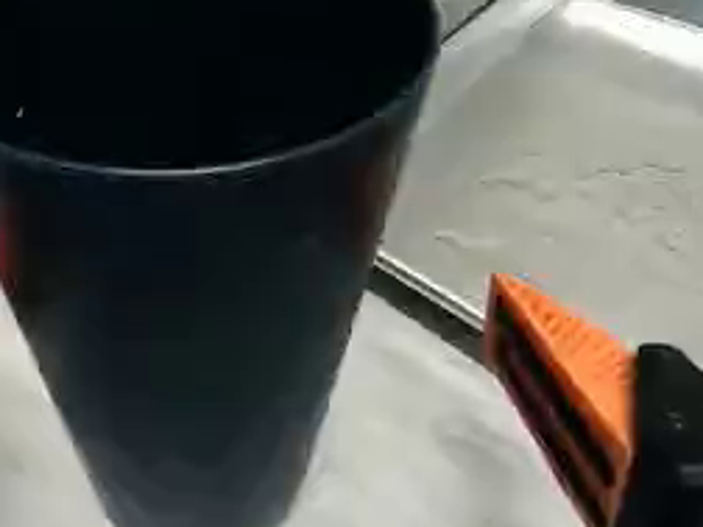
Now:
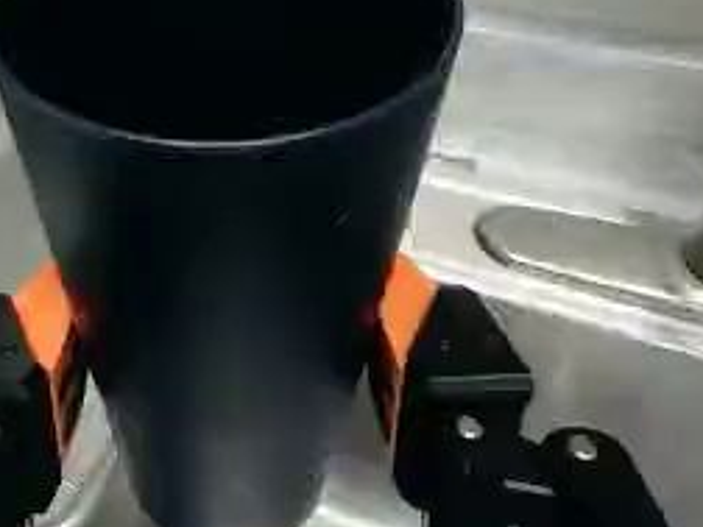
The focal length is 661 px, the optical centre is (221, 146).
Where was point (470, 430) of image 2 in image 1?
on the gripper
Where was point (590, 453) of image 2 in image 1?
on the gripper
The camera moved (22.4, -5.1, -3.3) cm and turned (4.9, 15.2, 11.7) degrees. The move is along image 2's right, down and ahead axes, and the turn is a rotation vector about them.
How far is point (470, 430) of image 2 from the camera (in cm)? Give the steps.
In image 1: it moves with the camera, so can't triangulate
Depth by eye ≈ 12.0 cm
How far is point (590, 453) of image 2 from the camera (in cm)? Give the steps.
In image 1: it moves with the camera, so can't triangulate
Depth by eye ≈ 11.6 cm
